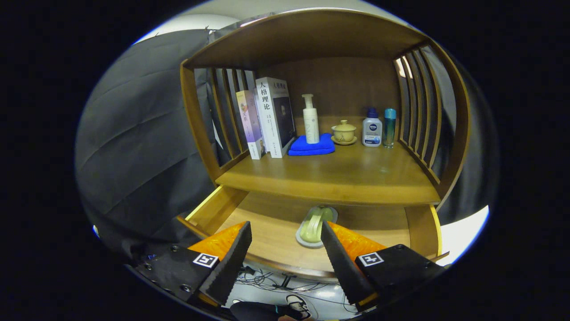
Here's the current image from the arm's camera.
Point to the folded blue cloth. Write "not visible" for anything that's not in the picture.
(311,146)
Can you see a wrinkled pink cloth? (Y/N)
N
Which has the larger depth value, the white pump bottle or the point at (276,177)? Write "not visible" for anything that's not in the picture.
The white pump bottle is deeper.
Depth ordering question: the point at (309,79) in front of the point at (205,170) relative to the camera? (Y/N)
Y
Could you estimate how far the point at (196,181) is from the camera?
Approximately 79.6 cm.
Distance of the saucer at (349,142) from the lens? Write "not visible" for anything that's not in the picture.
I'd say 42.2 cm.
